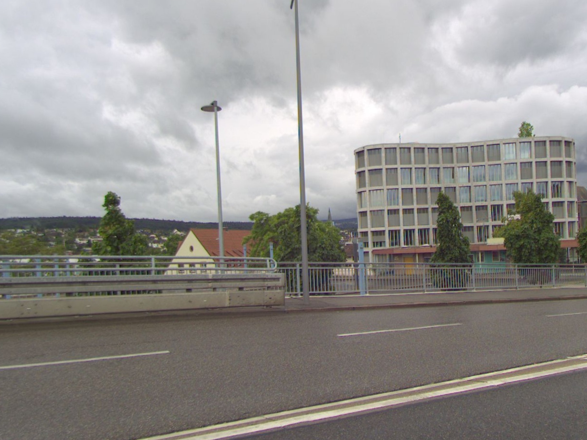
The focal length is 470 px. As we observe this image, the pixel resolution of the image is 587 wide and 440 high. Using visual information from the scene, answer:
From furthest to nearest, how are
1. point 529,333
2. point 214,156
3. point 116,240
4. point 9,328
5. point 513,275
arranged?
1. point 513,275
2. point 214,156
3. point 116,240
4. point 9,328
5. point 529,333

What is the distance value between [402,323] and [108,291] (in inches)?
290

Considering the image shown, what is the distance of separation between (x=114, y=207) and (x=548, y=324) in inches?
425

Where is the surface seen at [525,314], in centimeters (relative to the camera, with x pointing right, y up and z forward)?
(534, -210, 1052)

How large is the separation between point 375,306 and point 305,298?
5.98ft

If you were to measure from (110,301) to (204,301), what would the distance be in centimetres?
190

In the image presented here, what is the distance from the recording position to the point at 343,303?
12235 millimetres

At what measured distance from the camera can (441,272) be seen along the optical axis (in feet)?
59.7

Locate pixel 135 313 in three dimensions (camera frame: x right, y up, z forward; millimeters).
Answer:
(-3220, -1856, 9933)

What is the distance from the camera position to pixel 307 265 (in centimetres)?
1469

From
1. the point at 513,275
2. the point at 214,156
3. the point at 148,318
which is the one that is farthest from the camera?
the point at 513,275

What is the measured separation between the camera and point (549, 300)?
13978 mm

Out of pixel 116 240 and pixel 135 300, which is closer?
pixel 135 300

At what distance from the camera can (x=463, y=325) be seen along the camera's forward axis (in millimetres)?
8842

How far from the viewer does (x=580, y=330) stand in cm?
819

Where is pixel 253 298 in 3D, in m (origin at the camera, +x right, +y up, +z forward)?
(-0.93, -1.77, 11.25)

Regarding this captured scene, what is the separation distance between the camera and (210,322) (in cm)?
1065

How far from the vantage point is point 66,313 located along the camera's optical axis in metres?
9.62

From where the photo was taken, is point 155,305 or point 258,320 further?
point 258,320

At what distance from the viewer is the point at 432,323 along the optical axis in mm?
9130

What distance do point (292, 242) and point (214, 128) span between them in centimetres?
413

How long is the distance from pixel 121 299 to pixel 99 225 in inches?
142
